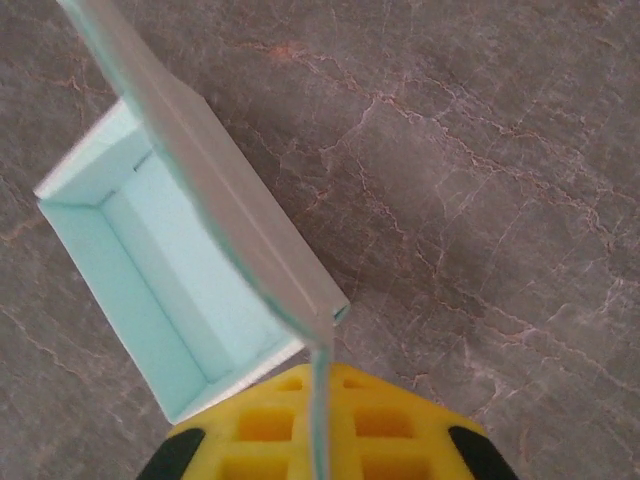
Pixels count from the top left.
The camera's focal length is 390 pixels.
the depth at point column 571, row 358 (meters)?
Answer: 0.184m
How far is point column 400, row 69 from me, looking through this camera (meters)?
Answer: 0.204m
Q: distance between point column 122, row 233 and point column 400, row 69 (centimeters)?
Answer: 19.5cm
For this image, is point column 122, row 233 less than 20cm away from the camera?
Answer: no
